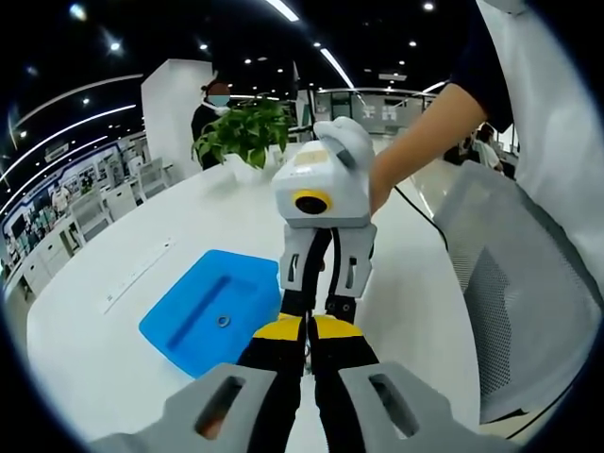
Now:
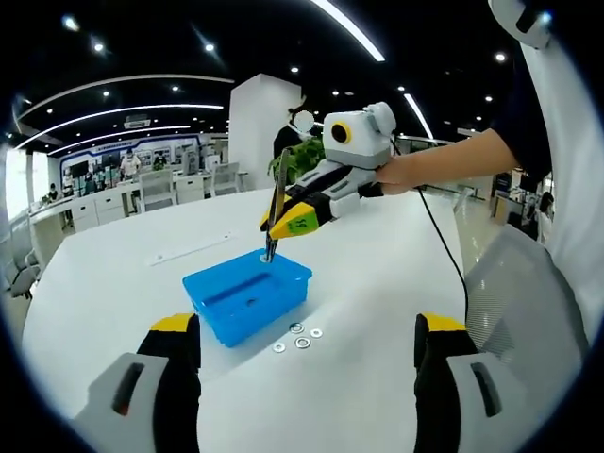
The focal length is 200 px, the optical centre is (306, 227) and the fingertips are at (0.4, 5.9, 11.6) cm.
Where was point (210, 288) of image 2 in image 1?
[171, 322]
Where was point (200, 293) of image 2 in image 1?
[162, 336]
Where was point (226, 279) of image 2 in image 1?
[185, 303]
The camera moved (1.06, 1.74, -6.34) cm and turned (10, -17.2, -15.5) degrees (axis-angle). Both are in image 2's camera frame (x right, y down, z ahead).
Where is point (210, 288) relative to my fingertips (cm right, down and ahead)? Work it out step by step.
Match in image 1: (171, 322)
Lens distortion: too large to triangulate
Depth by eye: about 28.5 cm
Right of the camera: about -15.4 cm
Down from the camera: about 9.9 cm
From the fingertips = (right, down, depth) - fingertips = (-15.4, 9.9, 28.5) - (0.4, 5.9, 11.6) = (-15.8, 4.0, 16.9) cm
Between the fingers? no
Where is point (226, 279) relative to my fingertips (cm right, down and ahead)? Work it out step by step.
Match in image 1: (185, 303)
Lens distortion: large, but it mostly cancels out here
Corrected for the turn = (185, 303) rotated by (-10, 17.2, 15.5) degrees = (232, 306)
Disparity in y = 306 - 279 = 27 px
Pixels from centre = 306 - 227 = 79 px
Depth = (focal length * move down - pixels from centre * move ahead) / disparity = (200 * 1.74 - 79 * (-6.34)) / 27 = (348 - (-500.86)) / 27 = 848.86 / 27 = 31.4 cm
Right of the camera: about -13.5 cm
Down from the camera: about 9.0 cm
From the fingertips = (right, down, depth) - fingertips = (-13.5, 9.0, 31.4) - (0.4, 5.9, 11.6) = (-13.9, 3.1, 19.8) cm
Between the fingers? no
